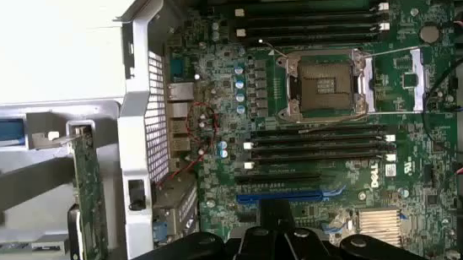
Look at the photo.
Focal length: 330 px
**How wide is the cpu socket seen at <327, 82> where the fingers would close on it, in metres?**
0.088m.

